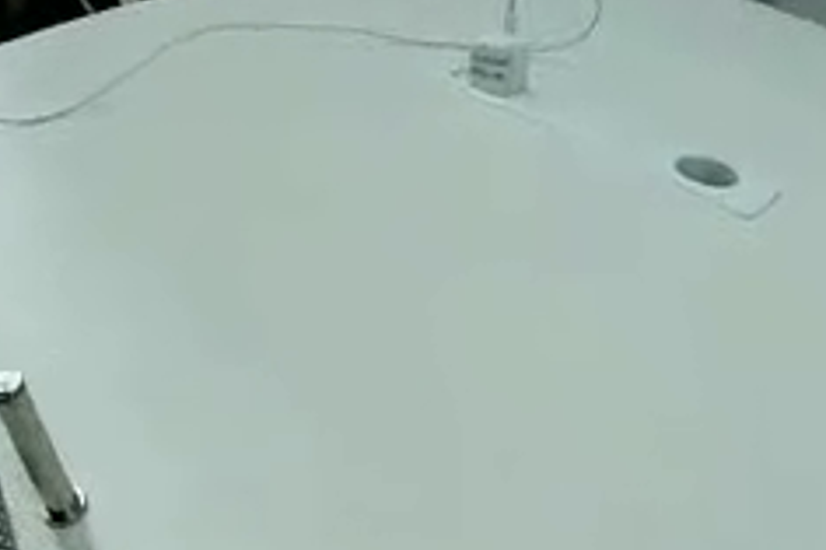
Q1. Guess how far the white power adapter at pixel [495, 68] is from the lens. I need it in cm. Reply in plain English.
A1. 48.5 cm, roughly.

